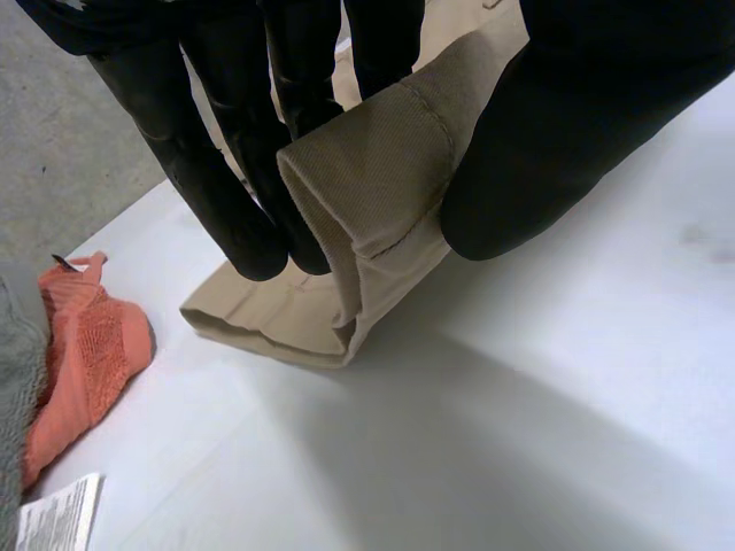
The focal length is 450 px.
Find out if the small printed paper label is farther than 21 in from the camera
(yes/no)
No.
